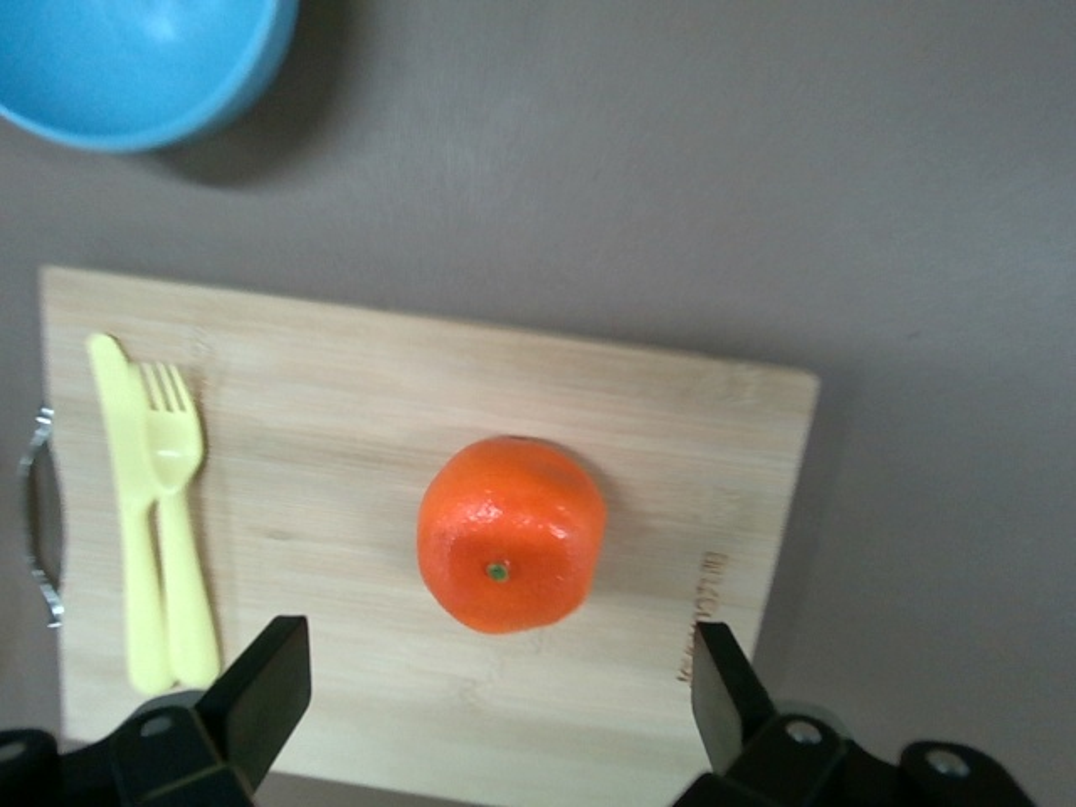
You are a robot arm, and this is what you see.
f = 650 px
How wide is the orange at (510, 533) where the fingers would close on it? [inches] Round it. 3 inches
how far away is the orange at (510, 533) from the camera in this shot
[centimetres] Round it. 23 centimetres
